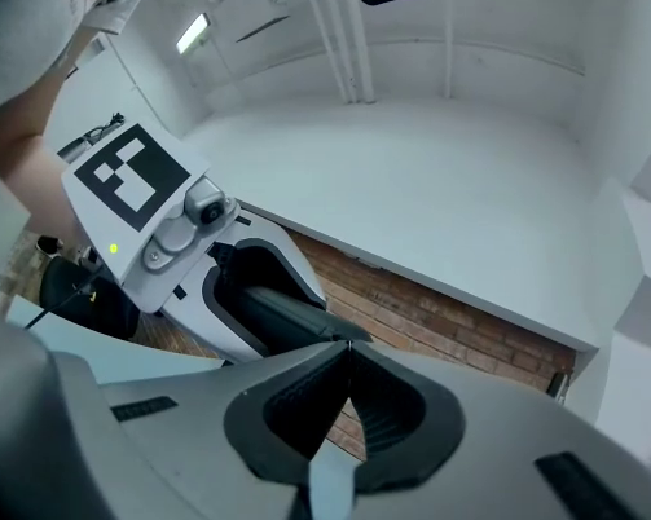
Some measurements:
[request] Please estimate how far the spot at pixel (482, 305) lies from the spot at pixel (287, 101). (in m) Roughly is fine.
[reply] 2.5 m
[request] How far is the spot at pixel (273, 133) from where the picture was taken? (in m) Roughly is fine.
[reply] 1.5 m
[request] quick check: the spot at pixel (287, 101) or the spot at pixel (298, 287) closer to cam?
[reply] The spot at pixel (298, 287)
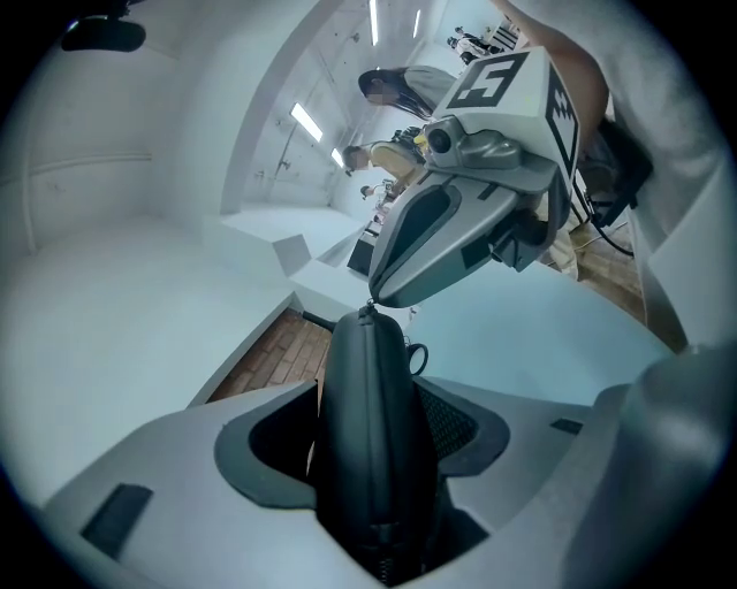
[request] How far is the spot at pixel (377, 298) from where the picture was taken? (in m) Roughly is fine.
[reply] 0.1 m
